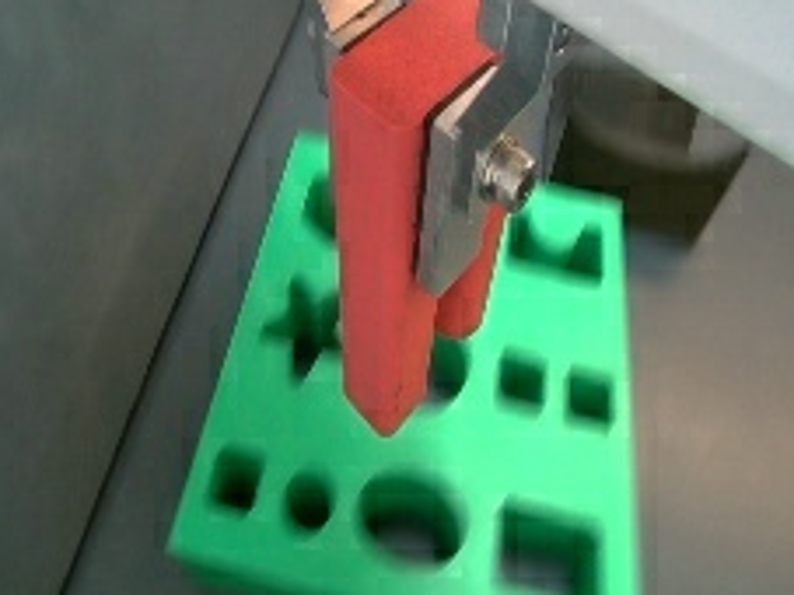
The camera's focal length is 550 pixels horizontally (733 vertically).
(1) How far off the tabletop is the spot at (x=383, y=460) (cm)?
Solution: It's 5cm up.
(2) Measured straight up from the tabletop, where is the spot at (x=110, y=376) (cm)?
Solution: Its height is 2cm.
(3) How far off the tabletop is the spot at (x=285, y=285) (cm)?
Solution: It's 5cm up.
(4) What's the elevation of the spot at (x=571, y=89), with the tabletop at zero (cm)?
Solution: It's 2cm up.
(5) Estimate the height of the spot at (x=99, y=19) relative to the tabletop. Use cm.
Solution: It's 10cm up.
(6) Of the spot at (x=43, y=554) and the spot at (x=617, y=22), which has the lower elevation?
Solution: The spot at (x=43, y=554) is lower.
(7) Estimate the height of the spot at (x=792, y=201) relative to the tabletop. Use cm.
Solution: Its height is 0cm.
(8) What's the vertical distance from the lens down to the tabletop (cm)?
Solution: The camera is at 32cm.
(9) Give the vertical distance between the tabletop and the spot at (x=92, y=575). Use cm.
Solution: Its height is 0cm.
